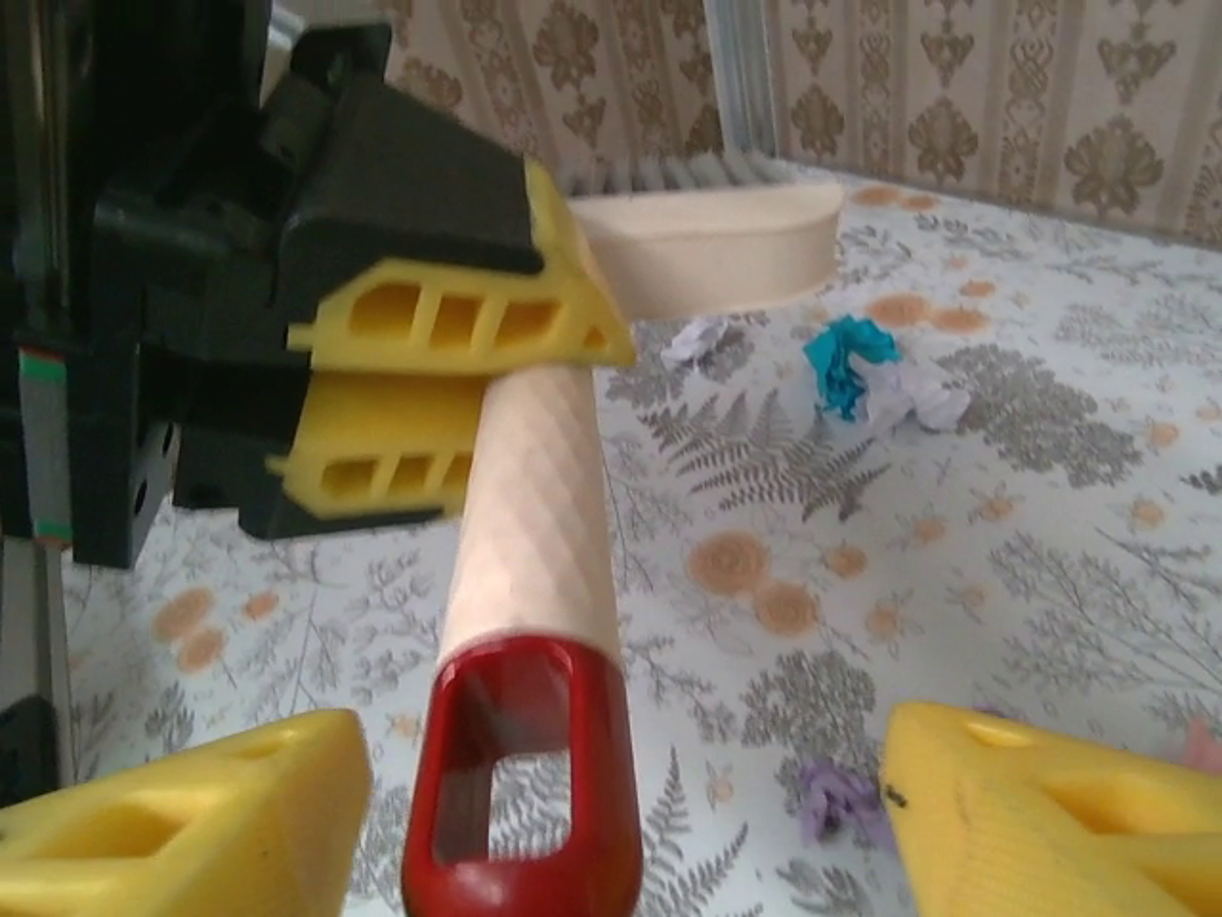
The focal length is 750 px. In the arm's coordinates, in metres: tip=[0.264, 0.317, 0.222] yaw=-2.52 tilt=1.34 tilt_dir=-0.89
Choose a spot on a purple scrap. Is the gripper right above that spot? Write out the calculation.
Purple scrap: at (823, 793)
Going straight down, the gripper lands at: (626, 742)
Error right in the image ≈ 0.030 m
Error up in the image ≈ 0.087 m (measured in the arm's xy plane; from this camera angle, the point appears below the landing spot)
Image right, in the arm's axes = (cos(yaw), sin(yaw)) = (cos(-2.52), sin(-2.52)) = (-0.813, -0.582)
Image up, in the arm's axes = (-sin(yaw), cos(yaw)) = (0.582, -0.813)
Move = error right · image right + error up · image up = 0.030 · (-0.813, -0.582) + 0.087 · (0.582, -0.813) = (0.026, -0.088) m
New position = tip + move = (0.264, 0.317) + (0.026, -0.088) = (0.290, 0.229) m
Length of the move = √(0.026² + (-0.088)²) = 0.092 m
Lined up (within 0.02 m)? 0.092 ≥ 0.02, so no
